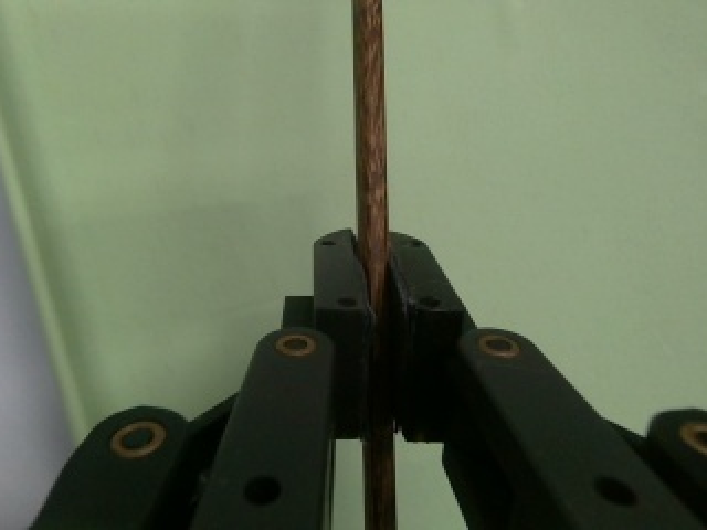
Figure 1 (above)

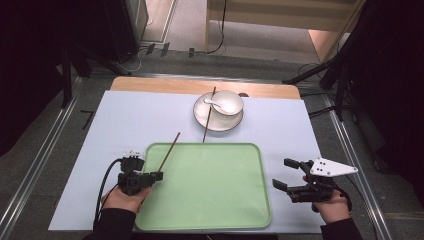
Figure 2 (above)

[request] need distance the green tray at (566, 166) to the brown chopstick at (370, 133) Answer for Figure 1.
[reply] about 12.9 centimetres
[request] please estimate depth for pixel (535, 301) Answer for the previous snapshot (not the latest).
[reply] about 16.8 centimetres
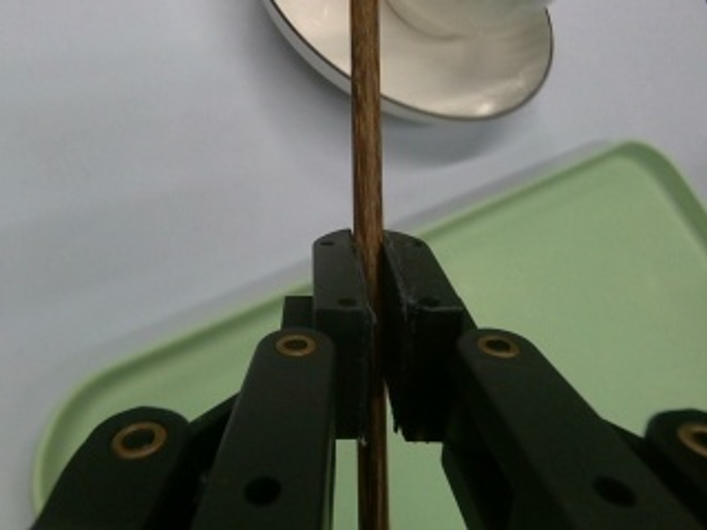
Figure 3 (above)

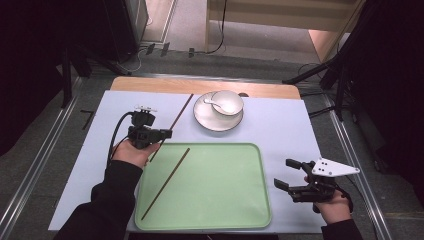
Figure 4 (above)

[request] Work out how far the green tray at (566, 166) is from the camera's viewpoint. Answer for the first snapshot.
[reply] about 19.2 centimetres
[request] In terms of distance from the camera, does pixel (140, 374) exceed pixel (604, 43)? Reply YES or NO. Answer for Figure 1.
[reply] NO
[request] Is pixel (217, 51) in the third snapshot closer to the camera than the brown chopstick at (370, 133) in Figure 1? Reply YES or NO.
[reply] NO
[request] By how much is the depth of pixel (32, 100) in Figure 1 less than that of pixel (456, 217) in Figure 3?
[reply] 13.5 centimetres
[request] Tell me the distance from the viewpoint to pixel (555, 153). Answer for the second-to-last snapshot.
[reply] about 30.3 centimetres
